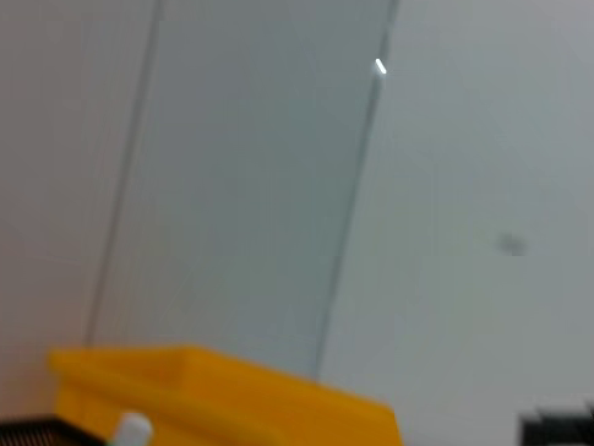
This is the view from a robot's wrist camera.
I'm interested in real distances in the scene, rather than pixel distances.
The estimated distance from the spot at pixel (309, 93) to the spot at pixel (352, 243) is 21.1 centimeters.
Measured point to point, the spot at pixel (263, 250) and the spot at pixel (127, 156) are 22.7 centimeters apart.
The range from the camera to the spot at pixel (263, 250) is 75.6 centimeters.
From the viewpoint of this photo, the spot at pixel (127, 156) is 56.3 centimeters away.
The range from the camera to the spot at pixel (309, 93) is 78.3 centimeters.
